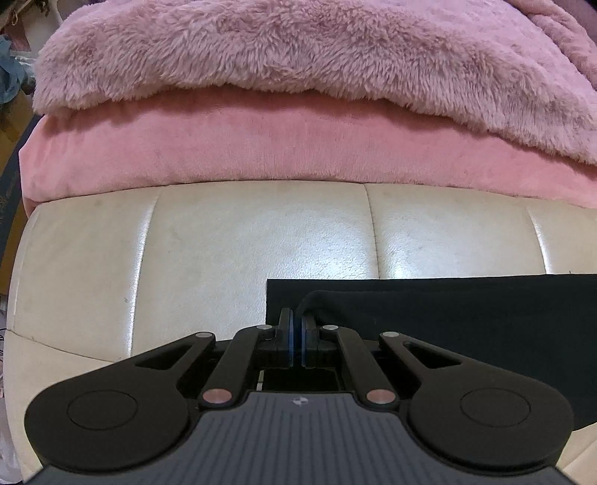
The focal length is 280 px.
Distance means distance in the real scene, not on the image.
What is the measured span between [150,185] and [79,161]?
5.57 inches

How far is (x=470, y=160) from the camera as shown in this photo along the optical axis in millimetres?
275

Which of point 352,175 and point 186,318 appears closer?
point 186,318

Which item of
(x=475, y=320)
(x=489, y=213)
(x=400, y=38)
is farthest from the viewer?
(x=489, y=213)

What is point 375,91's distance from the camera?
0.25m

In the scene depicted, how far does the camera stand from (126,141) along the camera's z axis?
0.27 metres

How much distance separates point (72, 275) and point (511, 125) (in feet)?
1.84

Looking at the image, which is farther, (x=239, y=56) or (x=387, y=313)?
(x=239, y=56)

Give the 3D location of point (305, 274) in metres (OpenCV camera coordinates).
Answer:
(0.004, 0.020, 0.231)

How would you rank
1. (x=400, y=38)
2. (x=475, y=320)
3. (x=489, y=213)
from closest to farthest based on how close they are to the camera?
1. (x=475, y=320)
2. (x=400, y=38)
3. (x=489, y=213)

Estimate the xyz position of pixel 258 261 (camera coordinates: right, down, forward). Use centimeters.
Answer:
(-3.5, 1.0, 23.5)

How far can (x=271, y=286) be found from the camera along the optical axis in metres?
0.17

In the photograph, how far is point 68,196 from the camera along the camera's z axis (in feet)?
0.88

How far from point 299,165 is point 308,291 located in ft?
0.48

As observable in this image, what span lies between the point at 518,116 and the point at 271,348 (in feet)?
1.30

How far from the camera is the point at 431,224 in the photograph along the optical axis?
24.7 centimetres

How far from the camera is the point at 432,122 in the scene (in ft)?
0.88

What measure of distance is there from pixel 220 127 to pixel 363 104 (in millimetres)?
153

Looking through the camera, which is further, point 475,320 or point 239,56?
point 239,56

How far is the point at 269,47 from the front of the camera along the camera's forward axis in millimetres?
216

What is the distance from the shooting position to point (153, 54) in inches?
8.17

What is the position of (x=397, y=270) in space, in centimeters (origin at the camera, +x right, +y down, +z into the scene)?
(8.5, 1.8, 23.1)

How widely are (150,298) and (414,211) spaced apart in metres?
0.26
